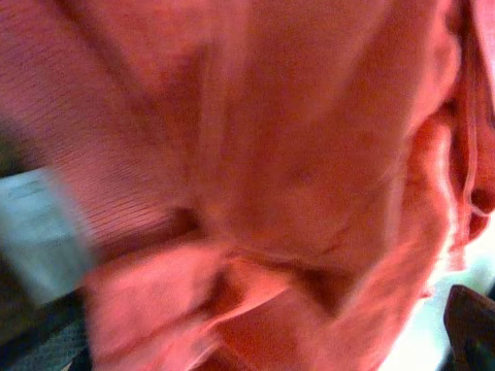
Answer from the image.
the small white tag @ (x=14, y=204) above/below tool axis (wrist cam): 3.5 cm up.
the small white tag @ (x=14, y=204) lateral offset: 6.0 cm to the left.
